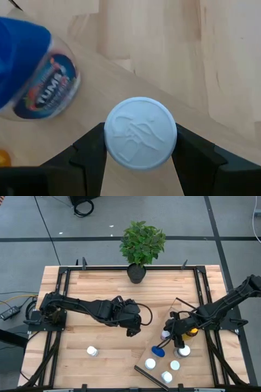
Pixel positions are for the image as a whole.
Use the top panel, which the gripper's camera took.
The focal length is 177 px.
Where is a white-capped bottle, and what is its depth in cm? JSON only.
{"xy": [140, 138], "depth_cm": 8.8}
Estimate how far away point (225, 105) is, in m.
0.205
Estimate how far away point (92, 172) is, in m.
0.069
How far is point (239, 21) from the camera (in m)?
0.227
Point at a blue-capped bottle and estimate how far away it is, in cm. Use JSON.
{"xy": [10, 71], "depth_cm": 10.6}
